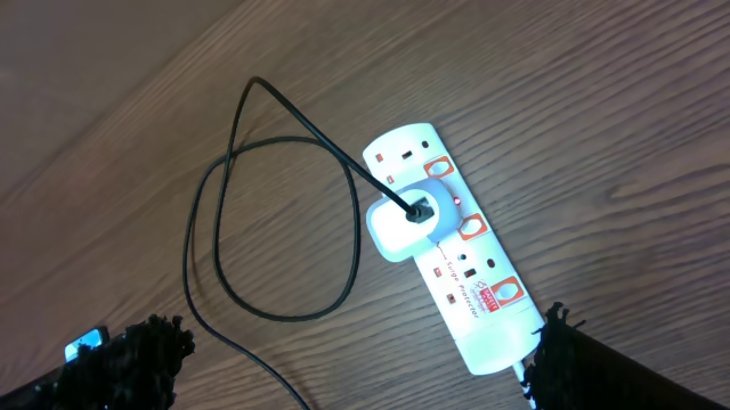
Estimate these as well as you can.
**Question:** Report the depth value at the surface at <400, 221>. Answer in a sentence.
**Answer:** I'd estimate 0.274 meters.

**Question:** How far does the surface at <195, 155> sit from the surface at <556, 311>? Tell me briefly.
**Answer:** Looks like 0.407 meters.

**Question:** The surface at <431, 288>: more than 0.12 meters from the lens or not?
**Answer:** Yes.

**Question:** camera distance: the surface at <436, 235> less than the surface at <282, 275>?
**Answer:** Yes.

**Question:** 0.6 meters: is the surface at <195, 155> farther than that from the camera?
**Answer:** No.

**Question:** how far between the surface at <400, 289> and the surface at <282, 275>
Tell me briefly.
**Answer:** Best guess: 0.125 meters.

